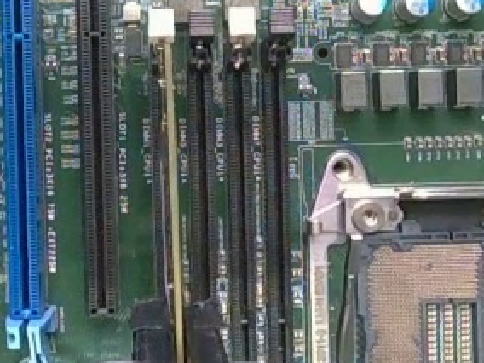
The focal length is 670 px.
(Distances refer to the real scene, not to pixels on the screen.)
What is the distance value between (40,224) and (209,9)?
7.5cm

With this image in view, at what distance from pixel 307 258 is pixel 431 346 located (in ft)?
0.14

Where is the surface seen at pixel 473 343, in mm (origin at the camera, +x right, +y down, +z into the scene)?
(63, 44, 201)

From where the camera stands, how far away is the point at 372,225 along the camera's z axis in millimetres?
192

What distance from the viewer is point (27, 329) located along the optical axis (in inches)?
6.89

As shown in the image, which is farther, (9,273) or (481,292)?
(481,292)

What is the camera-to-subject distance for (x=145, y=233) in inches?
7.42

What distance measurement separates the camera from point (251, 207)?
0.19m

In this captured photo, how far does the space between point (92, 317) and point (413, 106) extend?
107 millimetres

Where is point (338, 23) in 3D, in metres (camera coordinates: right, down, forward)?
(0.027, -0.044, 0.190)

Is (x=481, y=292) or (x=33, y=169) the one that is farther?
(x=481, y=292)

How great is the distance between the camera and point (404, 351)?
19.9cm

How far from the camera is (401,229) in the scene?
195 mm

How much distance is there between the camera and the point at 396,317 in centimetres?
19.8

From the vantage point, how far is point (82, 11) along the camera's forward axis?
175mm

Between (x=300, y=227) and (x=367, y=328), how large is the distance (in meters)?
0.03
